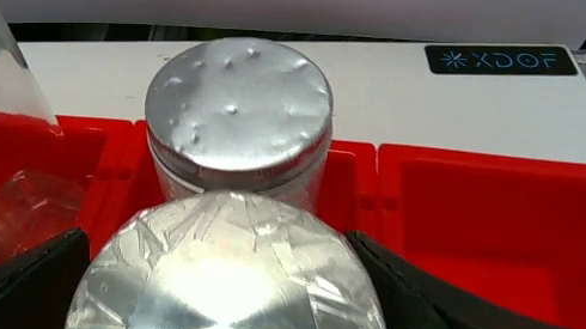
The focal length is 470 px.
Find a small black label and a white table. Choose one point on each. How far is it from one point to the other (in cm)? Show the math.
Small black label: pixel (500, 59), depth ≈ 36.5 cm
White table: pixel (91, 71), depth ≈ 37.4 cm
Offset across the image ≈ 32.4 cm
Depth offset = 37.4 − 36.5 = 0.9 cm
Distance = √(offset across the image² + depth offset²) = √(32.4² + 0.9²) = 32.4 cm
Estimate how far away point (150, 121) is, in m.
0.137
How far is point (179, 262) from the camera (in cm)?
9.2
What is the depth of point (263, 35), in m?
0.415
